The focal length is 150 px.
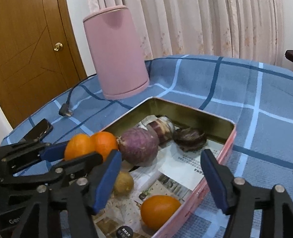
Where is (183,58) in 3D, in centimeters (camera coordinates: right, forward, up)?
(9.7, 36.6, 16.1)

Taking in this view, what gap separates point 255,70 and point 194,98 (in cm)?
15.9

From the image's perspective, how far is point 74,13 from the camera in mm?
749

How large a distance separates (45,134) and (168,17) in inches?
41.27

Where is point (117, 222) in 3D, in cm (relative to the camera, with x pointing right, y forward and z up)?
(-3.4, 13.6, -11.5)

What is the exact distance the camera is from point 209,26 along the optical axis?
3.250 feet

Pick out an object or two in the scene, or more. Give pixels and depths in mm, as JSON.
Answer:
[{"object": "purple round fruit", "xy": [138, 147], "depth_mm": 168}, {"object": "small brown fruit", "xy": [123, 182], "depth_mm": 151}, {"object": "tray", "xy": [231, 139], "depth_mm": 142}, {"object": "dark mangosteen", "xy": [189, 138], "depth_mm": 179}]

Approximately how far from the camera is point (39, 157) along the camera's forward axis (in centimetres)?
13.5

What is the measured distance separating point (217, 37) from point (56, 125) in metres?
1.360

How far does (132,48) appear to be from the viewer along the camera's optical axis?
1.076 ft

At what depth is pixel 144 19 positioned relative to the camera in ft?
2.716

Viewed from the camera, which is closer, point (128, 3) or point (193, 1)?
point (128, 3)

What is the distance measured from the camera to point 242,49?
1.186 metres

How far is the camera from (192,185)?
0.155m

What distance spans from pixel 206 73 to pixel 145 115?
0.182 meters

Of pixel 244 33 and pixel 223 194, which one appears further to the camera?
pixel 244 33

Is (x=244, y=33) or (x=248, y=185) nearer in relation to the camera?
(x=248, y=185)

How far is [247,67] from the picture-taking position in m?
0.260
